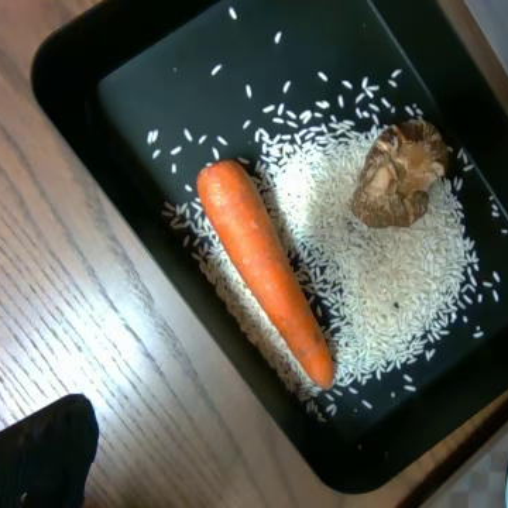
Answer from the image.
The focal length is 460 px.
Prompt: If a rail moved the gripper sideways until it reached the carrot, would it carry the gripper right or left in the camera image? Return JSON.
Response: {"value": "left"}

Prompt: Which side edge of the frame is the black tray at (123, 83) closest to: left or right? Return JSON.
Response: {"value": "left"}

